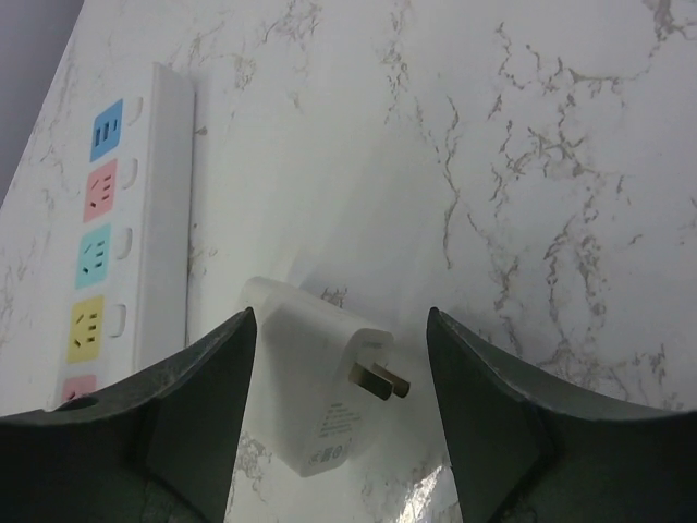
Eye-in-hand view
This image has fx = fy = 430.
### If the white power strip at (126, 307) were reflected across the gripper in the camera view, which side of the gripper would it end up on, left or right?
right

### Starting at the camera, which would the arm touch after the shorter straight move, the plug or the white power strip?
the plug

### Does a band rising from the image's bottom edge touch the white power strip before it touches the metal prong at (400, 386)?
no

### If the white power strip were knocked directly away from the plug, would it slide toward the left or right edge of the picture?
left

### To bring the camera into contact with one of the white power strip or the metal prong, which needs less travel?
the metal prong

